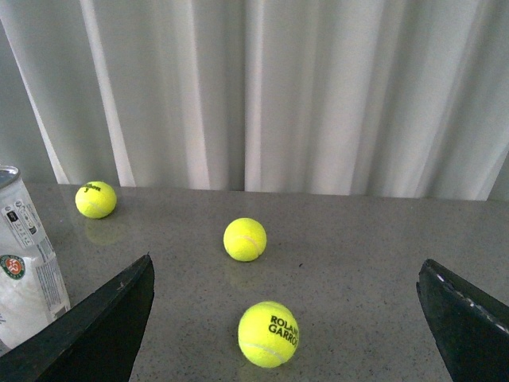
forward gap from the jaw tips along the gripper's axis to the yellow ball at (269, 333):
0.133 metres
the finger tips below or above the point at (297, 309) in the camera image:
Above
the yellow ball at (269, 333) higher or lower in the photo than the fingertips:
Lower
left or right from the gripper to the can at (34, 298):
Left
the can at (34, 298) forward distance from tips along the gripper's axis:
0.146 metres
